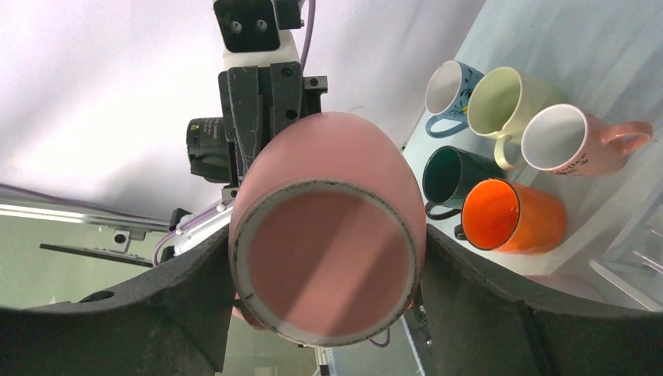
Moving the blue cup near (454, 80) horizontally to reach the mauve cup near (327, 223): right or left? left
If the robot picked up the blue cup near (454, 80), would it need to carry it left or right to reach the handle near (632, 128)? right
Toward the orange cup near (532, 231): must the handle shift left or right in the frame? left
